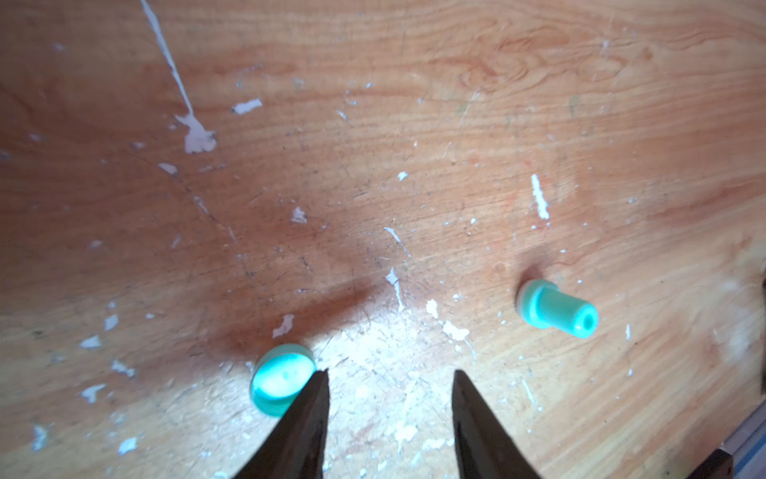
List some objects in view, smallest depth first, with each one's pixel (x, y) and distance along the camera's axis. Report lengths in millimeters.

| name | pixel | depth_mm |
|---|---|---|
| teal plastic peg | [283, 372] | 110 |
| teal plastic peg | [540, 303] | 150 |

